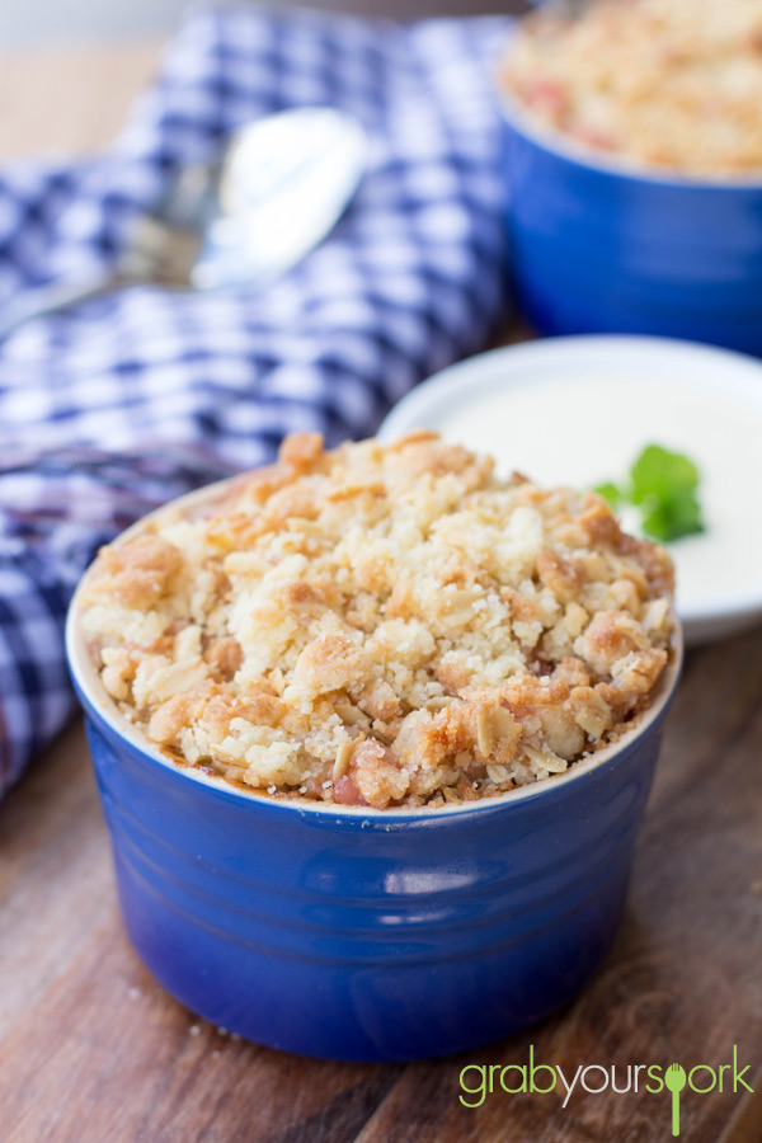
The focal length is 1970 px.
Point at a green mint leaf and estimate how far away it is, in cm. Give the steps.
Pixel: (661, 493)
Edge pixels: (634, 464), (697, 531)
Size in the image = √((697 − 634)² + (531 − 464)²) = 92 px
True size ≈ 1.9 cm
Distance = focal length × true size / size in the image = 1970 × 1.9 / 92 = 40.7 cm
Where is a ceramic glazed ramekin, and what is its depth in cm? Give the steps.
Pixel: (367, 892)
Edge pixels: (118, 876), (621, 907)
Size in the image = √((621 − 118)² + (907 − 876)²) = 504 px
True size ≈ 8.0 cm
Distance = focal length × true size / size in the image = 1970 × 8.0 / 504 = 31.3 cm
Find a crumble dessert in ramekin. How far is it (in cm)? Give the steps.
Pixel: (380, 626)
Edge pixels: (85, 626), (669, 626)
Size in the image = 669 − 85 = 584 px
True size ≈ 9.4 cm
Distance = focal length × true size / size in the image = 1970 × 9.4 / 584 = 31.7 cm
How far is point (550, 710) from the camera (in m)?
0.302
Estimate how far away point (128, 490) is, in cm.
41.8
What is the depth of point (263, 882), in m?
0.305
